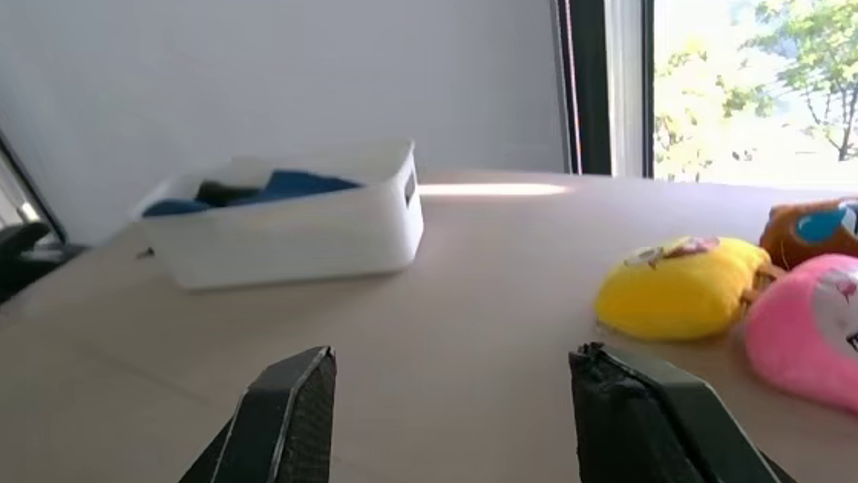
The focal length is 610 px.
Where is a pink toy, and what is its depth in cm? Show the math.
Position in the image: (820, 327)
Endpoints: (818, 256), (818, 400)
Size in the image = 400 - 256 = 144 px
Real size ~ 7.4 cm
Depth = focal length * real size / size in the image = 610 * 7.4 / 144 = 31.3 cm
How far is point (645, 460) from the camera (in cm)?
6.7
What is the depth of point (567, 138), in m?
0.713
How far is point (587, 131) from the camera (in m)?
0.714
